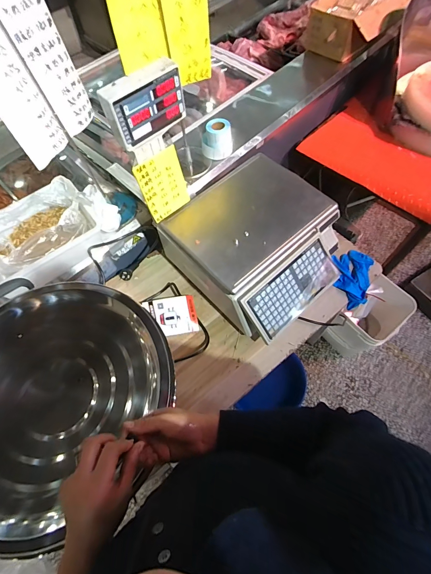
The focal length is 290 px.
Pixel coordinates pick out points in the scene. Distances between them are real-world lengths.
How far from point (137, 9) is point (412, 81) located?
1034 millimetres

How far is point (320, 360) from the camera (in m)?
1.47

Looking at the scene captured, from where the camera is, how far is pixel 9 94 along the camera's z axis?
51.7 centimetres

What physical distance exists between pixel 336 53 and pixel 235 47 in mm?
775

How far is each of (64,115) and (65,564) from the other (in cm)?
76.2

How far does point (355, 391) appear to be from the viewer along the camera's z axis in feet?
4.59

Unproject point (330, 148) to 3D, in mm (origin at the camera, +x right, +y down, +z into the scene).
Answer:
(460, -552, 1170)

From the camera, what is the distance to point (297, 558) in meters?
0.19

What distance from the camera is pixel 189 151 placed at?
0.93 metres

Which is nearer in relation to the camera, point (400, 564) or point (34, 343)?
point (400, 564)

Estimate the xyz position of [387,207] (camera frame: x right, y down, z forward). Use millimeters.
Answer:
(1066, -490, 1817)

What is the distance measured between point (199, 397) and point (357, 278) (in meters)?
0.54

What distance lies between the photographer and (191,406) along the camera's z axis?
0.72m

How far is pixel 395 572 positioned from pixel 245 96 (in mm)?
1237

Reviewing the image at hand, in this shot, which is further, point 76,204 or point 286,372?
point 286,372

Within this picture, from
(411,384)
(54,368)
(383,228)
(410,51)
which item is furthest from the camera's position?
(383,228)

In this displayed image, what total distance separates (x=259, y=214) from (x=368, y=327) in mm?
1046

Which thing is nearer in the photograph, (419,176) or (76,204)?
(76,204)

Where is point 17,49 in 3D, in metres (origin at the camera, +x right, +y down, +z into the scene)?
(-0.348, -0.419, 0.517)

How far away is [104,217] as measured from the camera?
801 millimetres

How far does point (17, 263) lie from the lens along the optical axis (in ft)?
2.24

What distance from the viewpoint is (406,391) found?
137.3cm

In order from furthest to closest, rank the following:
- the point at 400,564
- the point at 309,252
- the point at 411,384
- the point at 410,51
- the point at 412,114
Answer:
1. the point at 411,384
2. the point at 410,51
3. the point at 412,114
4. the point at 309,252
5. the point at 400,564
